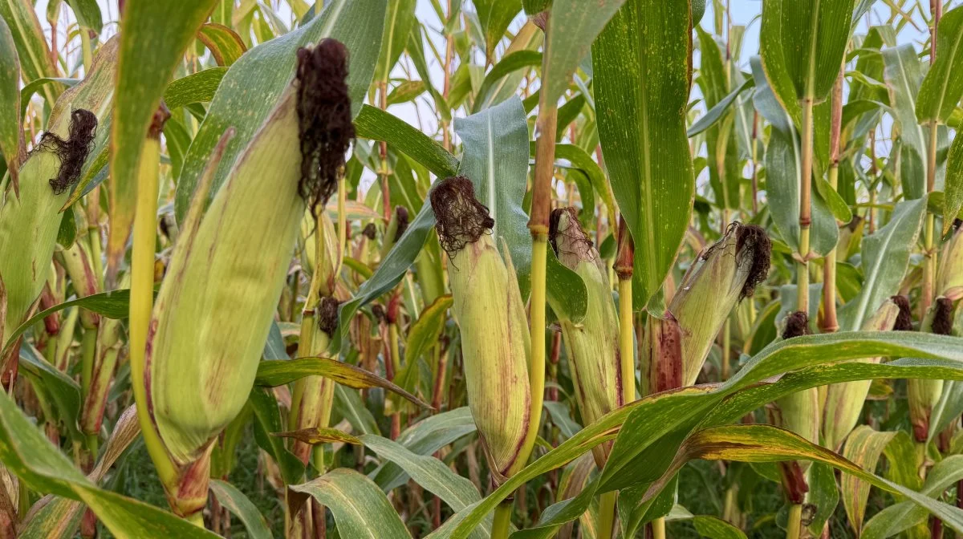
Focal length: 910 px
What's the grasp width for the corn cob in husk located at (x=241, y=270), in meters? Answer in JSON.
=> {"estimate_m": 0.066}
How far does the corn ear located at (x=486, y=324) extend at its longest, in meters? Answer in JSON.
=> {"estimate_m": 0.239}
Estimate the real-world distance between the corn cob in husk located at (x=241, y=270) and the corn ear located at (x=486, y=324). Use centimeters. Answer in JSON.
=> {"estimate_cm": 22.3}
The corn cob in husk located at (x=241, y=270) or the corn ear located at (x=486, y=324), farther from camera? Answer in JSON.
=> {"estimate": "corn ear"}
